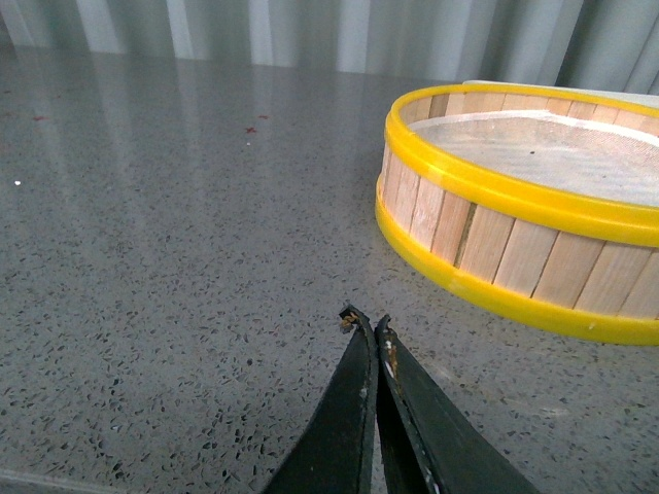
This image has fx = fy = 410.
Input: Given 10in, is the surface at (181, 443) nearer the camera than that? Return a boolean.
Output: true
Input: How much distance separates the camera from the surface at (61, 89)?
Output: 51.0cm
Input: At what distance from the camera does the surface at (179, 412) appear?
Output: 14.6cm
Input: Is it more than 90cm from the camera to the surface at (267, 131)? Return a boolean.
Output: false
